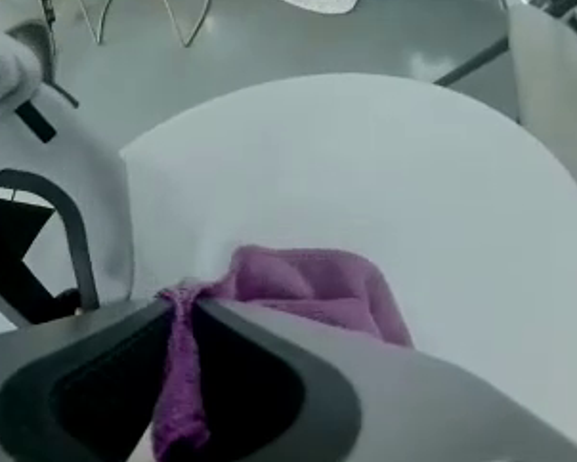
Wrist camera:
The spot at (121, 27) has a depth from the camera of 82.7 cm.
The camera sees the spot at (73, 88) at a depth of 80.2 cm.
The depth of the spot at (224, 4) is 88.4 cm.
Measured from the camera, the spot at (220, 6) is 88.3 cm away.
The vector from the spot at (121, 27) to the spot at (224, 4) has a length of 44.5 cm.
